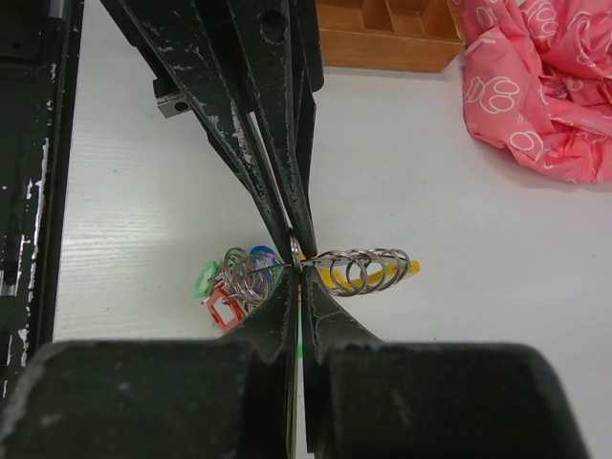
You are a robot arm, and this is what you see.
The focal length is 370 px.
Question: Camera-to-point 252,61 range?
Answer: I'd say 0.115 metres.

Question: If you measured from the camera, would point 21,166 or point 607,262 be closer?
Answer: Point 21,166 is closer to the camera.

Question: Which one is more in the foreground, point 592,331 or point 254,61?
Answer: Point 254,61 is in front.

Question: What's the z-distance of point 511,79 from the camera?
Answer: Roughly 0.394 metres.

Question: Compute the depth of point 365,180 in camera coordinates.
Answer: Point 365,180 sits about 0.366 metres away.

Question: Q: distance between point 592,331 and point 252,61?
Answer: Roughly 0.458 metres in a straight line.

